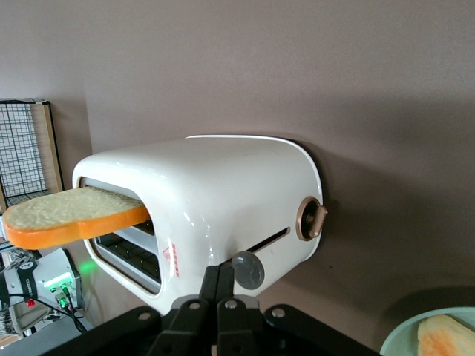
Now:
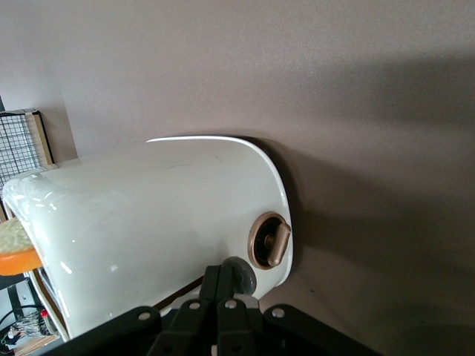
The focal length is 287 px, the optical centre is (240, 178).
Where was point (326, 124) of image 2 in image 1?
[358, 133]
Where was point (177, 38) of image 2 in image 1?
[229, 53]
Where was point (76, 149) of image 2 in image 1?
[91, 141]
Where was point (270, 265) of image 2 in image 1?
[310, 237]
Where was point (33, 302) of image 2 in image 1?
[21, 291]
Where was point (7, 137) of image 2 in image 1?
[9, 124]
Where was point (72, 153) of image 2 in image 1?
[84, 144]
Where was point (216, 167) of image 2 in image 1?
[275, 159]
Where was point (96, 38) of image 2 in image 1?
[138, 42]
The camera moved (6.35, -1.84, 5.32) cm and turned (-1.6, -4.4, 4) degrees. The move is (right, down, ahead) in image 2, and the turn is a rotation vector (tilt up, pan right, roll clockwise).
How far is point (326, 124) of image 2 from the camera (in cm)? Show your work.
Match in image 1: (358, 133)
Lens distortion: small
With the camera's turn undone = (358, 133) rotated by (1.6, 4.4, -4) degrees = (381, 114)
Shift in x = 381 - 326 = 55 px
Pixels from centre = 381 - 240 = 141 px
Depth = (focal length * move right - pixels from centre * move ahead) / shift = (287 * 6.35 - 141 * 5.32) / 55 = (1822.45 - 750.12) / 55 = 1072.33 / 55 = 19.5 cm
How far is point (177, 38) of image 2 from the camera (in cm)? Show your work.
Match in image 1: (229, 53)
Lens distortion: small
With the camera's turn undone = (229, 53) rotated by (1.6, 4.4, -4) degrees = (242, 44)
Shift in x = 242 - 177 = 65 px
Pixels from centre = 242 - 240 = 2 px
Depth = (focal length * move right - pixels from centre * move ahead) / shift = (287 * 6.35 - 2 * 5.32) / 65 = (1822.45 - 10.64) / 65 = 1811.81 / 65 = 27.9 cm
